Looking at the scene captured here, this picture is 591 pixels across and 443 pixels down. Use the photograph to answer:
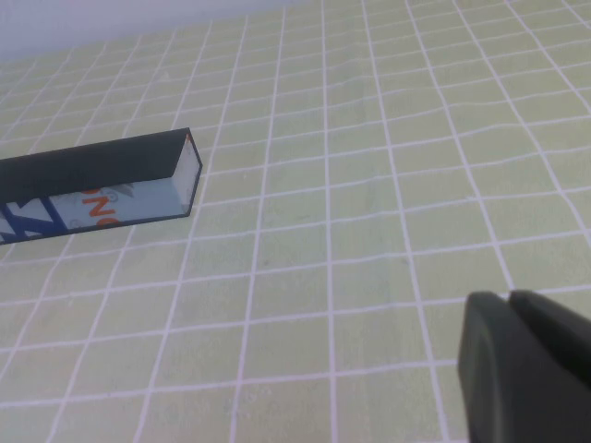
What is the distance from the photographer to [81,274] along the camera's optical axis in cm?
38.0

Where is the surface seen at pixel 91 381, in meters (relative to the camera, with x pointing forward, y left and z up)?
(0.309, 0.110, -0.081)

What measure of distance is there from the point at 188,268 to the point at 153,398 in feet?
0.320

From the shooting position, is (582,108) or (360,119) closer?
(582,108)

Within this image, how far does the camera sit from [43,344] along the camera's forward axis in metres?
0.336

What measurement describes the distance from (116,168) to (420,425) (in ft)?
0.917

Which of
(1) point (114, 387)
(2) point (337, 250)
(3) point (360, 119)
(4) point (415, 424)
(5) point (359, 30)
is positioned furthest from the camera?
(5) point (359, 30)

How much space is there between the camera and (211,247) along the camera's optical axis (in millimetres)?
378

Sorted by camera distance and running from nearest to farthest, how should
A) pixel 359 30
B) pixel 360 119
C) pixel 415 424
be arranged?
pixel 415 424 < pixel 360 119 < pixel 359 30

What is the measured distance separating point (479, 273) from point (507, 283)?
0.016 m

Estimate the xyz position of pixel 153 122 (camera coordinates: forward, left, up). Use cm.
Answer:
(54.4, 13.6, 10.8)

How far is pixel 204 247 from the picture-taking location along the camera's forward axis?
14.95 inches

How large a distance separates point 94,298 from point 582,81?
399 mm

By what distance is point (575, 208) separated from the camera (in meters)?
0.336

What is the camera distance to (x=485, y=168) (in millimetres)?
383

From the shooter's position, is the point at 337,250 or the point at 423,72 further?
the point at 423,72

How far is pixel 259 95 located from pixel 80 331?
29.9 centimetres

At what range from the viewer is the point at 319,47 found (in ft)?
1.989

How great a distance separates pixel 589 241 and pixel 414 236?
9.5 centimetres

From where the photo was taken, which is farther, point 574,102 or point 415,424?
point 574,102

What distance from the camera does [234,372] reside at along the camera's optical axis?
29.4 cm

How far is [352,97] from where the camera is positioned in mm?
504

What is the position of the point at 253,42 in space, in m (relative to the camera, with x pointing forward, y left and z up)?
(0.658, 0.047, 0.223)
